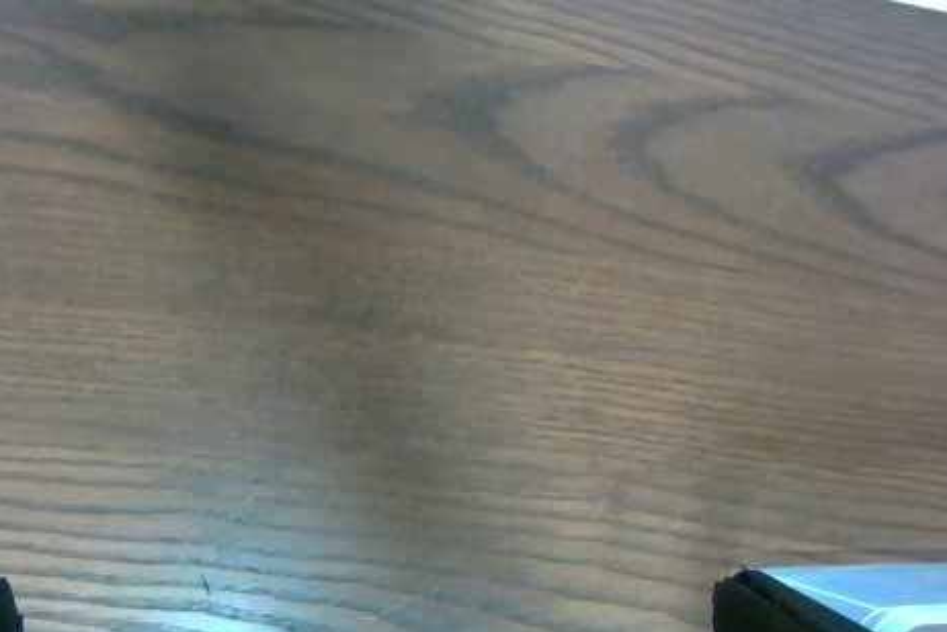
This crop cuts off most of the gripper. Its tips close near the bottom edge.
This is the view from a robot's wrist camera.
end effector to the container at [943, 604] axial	20.4 cm.
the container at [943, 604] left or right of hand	Right.
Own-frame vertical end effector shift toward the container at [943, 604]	Down.
